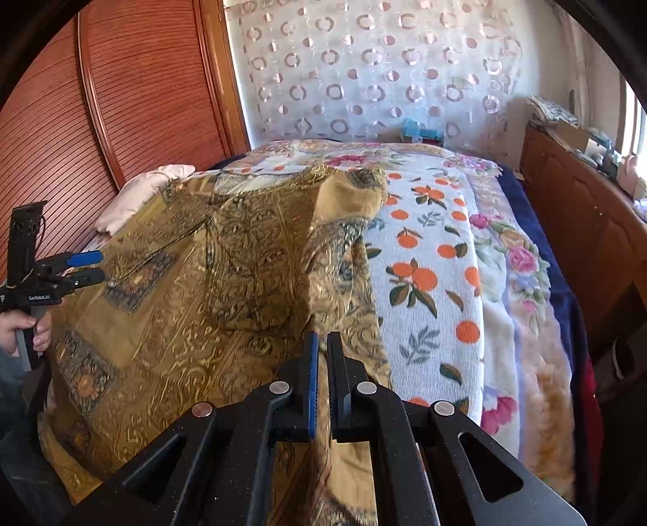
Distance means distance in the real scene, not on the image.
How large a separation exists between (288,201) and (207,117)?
1.192 meters

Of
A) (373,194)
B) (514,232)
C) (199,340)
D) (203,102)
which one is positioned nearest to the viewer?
(199,340)

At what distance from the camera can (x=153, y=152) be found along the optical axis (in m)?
0.784

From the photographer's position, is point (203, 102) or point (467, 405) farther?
point (203, 102)

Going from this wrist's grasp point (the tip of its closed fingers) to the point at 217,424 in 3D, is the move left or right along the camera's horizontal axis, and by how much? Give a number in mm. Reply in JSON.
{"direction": "left", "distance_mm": 34}

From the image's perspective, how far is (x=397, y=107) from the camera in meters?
1.536

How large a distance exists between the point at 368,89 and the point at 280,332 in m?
2.001

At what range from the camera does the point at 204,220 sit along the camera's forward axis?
312 mm

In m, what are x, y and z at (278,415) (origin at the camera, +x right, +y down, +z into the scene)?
(-0.014, 0.044, 0.069)

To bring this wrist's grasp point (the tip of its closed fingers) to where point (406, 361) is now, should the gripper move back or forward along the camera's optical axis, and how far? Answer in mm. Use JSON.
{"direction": "forward", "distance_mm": 33}

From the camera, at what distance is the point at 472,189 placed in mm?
830

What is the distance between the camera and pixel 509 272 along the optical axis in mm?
525

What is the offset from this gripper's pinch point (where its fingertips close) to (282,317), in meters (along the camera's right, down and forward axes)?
(-0.032, -0.005, 0.057)

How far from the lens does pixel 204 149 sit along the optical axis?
42.24 inches

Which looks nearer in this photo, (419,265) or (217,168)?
(419,265)

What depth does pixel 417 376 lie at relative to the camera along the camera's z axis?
0.154m

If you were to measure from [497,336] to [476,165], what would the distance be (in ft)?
3.272

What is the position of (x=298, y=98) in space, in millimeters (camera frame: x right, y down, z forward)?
(-200, -1471, 1696)

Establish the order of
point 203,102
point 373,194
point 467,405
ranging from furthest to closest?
point 203,102, point 373,194, point 467,405

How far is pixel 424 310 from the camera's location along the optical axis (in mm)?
188

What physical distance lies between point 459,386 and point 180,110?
4.387ft

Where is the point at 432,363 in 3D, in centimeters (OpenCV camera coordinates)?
(7.9, 6.3, 15.9)

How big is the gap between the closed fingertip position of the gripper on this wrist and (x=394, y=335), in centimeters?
7.2

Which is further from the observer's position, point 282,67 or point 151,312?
point 282,67

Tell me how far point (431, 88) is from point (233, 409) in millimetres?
2081

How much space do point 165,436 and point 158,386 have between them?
0.141 m

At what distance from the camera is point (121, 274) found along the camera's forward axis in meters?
0.264
